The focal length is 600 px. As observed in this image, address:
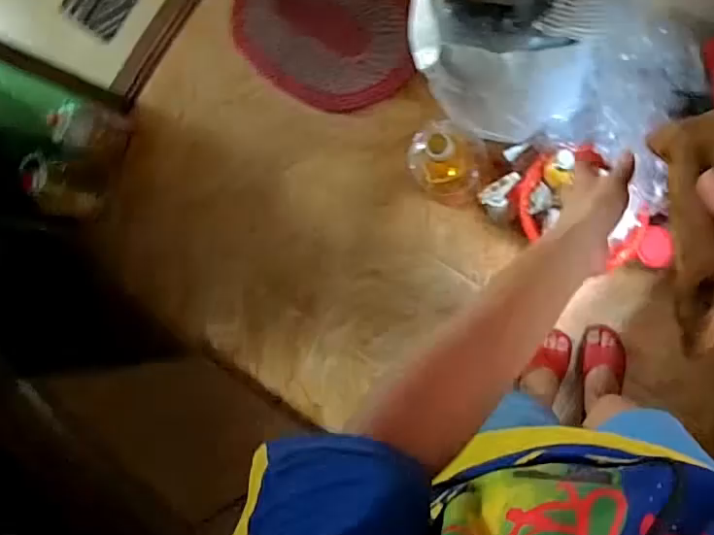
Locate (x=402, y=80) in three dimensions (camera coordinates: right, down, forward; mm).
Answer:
(105, -483, 1494)

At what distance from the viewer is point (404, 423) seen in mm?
396

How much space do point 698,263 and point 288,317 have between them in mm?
1240

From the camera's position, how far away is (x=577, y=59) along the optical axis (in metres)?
0.866

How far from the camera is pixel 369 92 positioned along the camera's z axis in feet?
4.971

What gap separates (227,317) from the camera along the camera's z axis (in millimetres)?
1577

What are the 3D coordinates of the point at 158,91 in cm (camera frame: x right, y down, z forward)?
(-61.5, -51.3, 166.1)

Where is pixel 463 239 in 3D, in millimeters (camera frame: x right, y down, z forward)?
(270, -71, 1501)

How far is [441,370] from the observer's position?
396 mm

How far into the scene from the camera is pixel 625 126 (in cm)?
97.0

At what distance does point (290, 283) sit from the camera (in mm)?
1528

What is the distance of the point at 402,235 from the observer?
1521 millimetres

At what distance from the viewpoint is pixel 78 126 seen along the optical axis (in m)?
1.542
